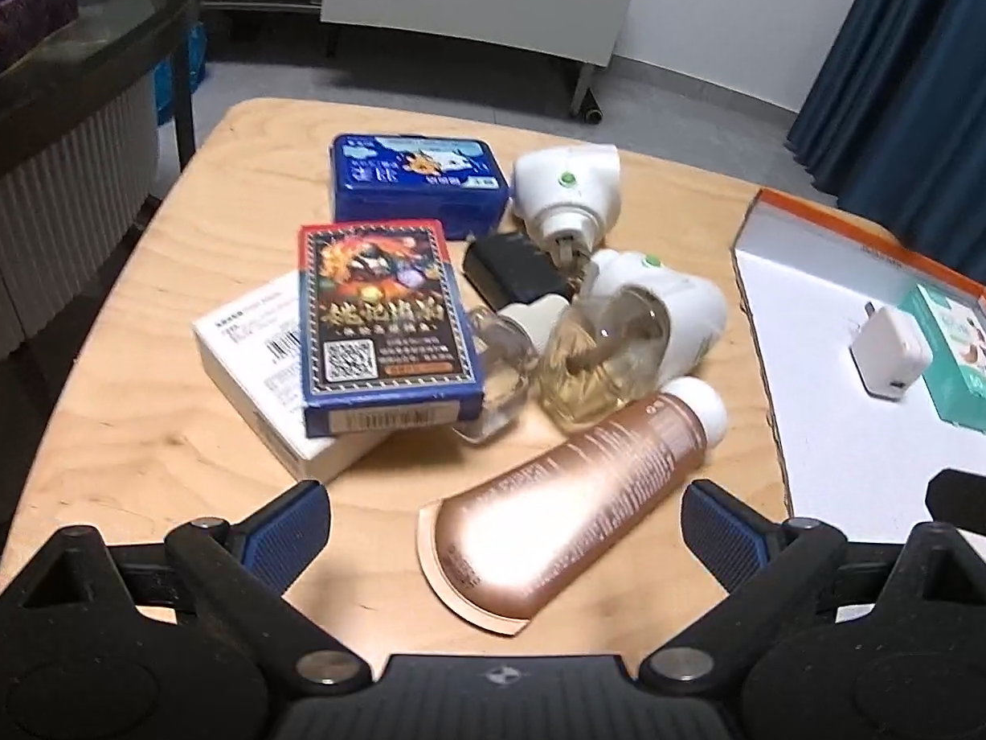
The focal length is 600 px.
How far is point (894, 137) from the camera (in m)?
1.197
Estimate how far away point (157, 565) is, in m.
0.085
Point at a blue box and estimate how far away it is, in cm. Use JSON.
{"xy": [382, 177], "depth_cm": 28.5}
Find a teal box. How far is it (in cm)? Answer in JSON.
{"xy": [967, 380], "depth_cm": 29.8}
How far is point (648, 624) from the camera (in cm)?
19.6
